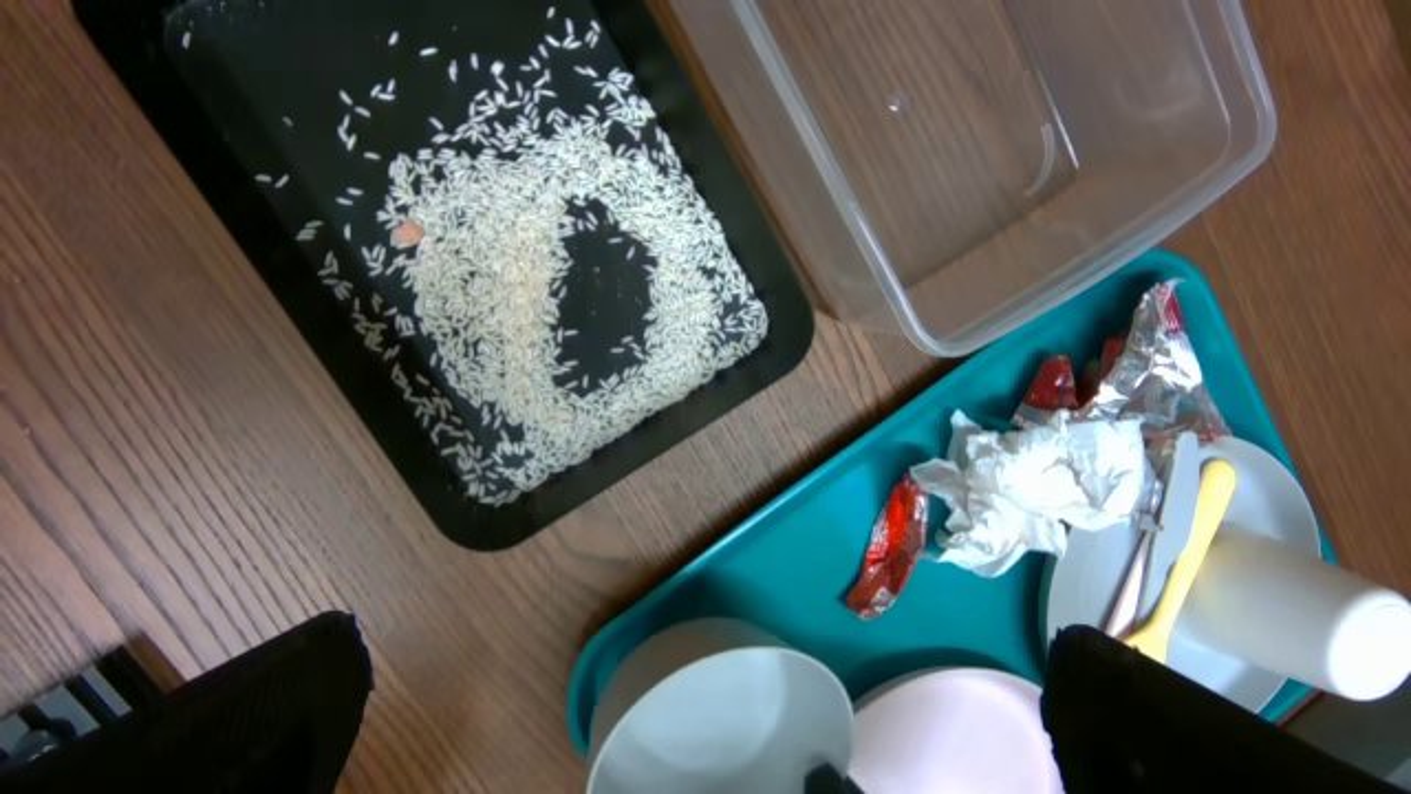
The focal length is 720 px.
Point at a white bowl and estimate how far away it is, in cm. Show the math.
Pixel: (722, 715)
Endpoints: (598, 705), (849, 705)
Size in the image = 849 − 598 = 251 px
Real size ≈ 11.7 cm
Depth = focal length × real size ÷ size in the image = 720 × 11.7 ÷ 251 = 33.6 cm
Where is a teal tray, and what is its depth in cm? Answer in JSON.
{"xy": [772, 576], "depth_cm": 37.0}
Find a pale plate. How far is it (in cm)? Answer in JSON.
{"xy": [1271, 510], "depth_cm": 41.9}
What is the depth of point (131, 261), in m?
0.30
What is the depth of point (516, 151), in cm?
32.2
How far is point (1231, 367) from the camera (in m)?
0.40
